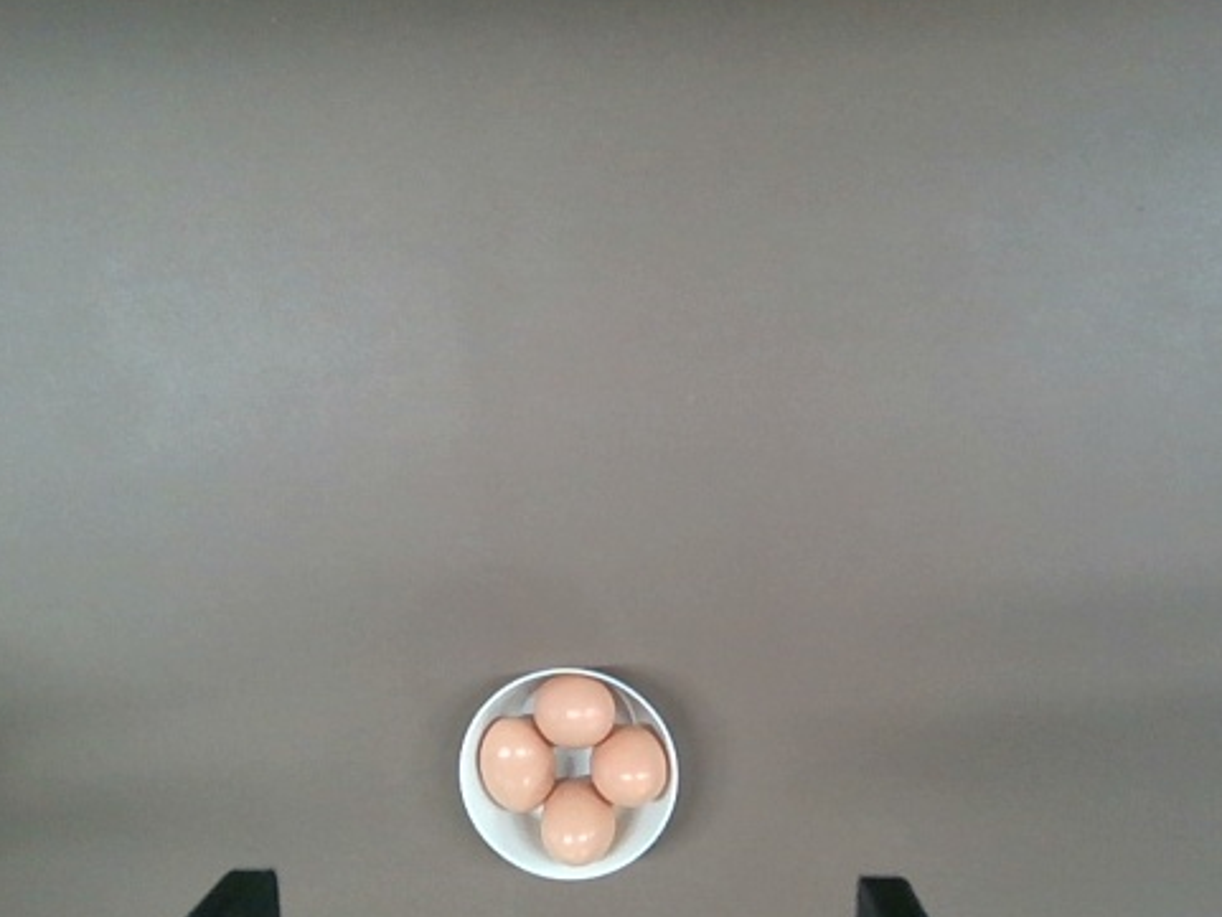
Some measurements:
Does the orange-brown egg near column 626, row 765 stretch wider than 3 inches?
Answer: No.
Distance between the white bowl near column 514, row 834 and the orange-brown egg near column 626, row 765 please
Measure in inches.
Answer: 3.2
